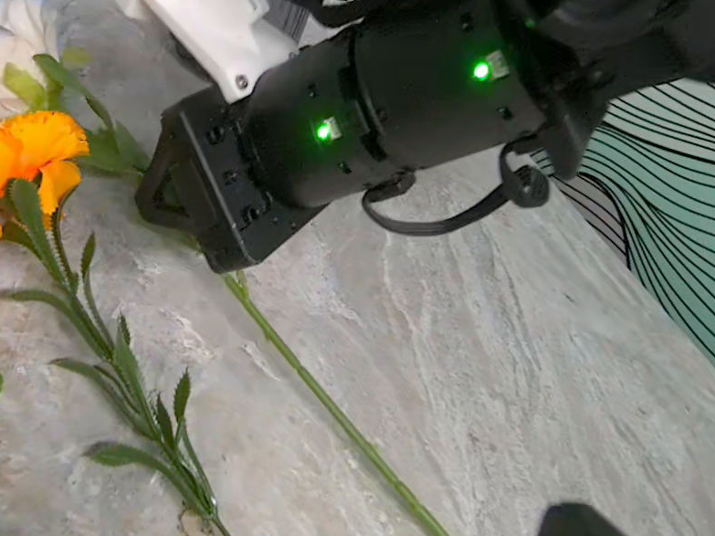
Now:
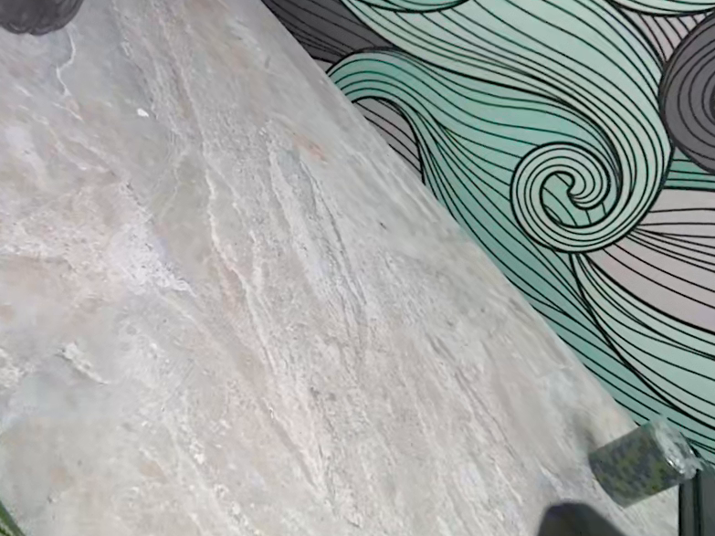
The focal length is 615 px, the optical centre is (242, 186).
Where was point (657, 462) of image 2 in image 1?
out of view
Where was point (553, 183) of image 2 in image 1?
out of view
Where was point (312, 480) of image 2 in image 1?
[462, 517]
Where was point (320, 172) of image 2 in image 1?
[502, 237]
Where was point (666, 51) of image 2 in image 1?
out of view
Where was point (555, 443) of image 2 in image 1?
out of view
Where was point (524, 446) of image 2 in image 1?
out of view
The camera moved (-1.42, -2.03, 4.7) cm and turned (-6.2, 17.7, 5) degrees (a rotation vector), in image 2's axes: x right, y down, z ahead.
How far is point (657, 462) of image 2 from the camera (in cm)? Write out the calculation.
Same point in image 1: out of view, so can't triangulate
Estimated depth ≈ 44.0 cm
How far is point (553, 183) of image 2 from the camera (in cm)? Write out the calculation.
Same point in image 1: out of view, so can't triangulate
Estimated depth ≈ 65.7 cm
